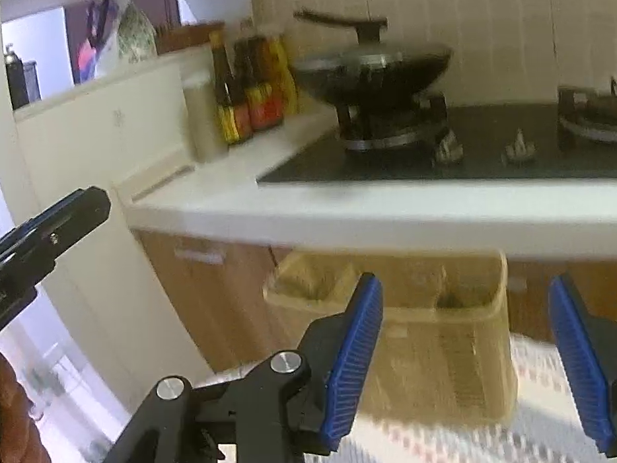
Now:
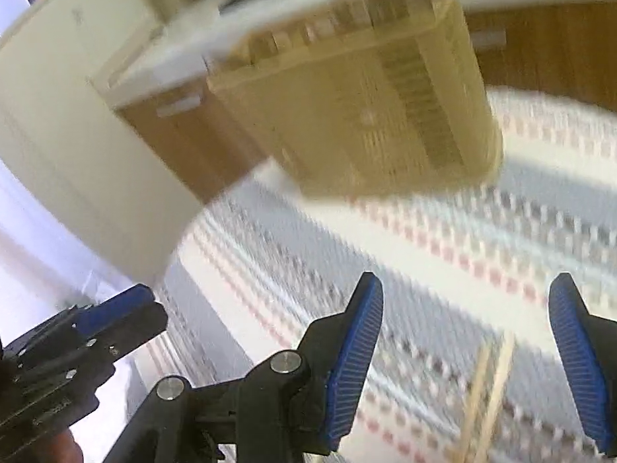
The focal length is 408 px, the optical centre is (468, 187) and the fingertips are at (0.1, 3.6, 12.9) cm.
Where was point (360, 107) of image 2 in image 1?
[406, 357]
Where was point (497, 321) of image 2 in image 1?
out of view
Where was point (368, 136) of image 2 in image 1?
[407, 379]
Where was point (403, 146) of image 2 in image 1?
[435, 391]
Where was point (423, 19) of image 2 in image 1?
[482, 311]
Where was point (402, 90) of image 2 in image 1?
[449, 356]
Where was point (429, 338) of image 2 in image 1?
out of view
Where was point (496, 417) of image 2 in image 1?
out of view
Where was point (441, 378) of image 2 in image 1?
out of view
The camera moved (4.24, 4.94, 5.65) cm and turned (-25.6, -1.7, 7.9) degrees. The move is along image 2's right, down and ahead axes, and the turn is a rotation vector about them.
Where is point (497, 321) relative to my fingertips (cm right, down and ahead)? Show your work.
Same point in image 1: out of view, so can't triangulate
Depth by eye ≈ 24.2 cm
Right of the camera ≈ 1.8 cm
Down from the camera ≈ 8.3 cm
From the fingertips = (right, down, depth) - fingertips = (1.8, 8.3, 24.2) - (0.1, 3.6, 12.9) = (1.7, 4.7, 11.3) cm
Would the fingertips close on that exact spot? no
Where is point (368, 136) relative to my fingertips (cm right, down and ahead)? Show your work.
Same point in image 1: (407, 379)
Lens distortion: large, but it mostly cancels out here
Without the rotation = (407, 379) rotated by (25.6, 1.7, -7.9) degrees = (437, 189)
Parallax in x = 437 - 368 = 69 px
Pixels from centre = 437 - 468 = -31 px
Depth = (focal length × move right - pixels from centre × move ahead) / parallax = (408 × 4.24 - (-31) × 5.65) / 69 = (1729.92 - (-175.15)) / 69 = 1905.07 / 69 = 27.6 cm
Right of the camera ≈ -6.9 cm
Down from the camera ≈ -3.5 cm
From the fingertips = (right, down, depth) - fingertips = (-6.9, -3.5, 27.6) - (0.1, 3.6, 12.9) = (-7.0, -7.1, 14.7) cm
Would the fingertips close on that exact spot? no
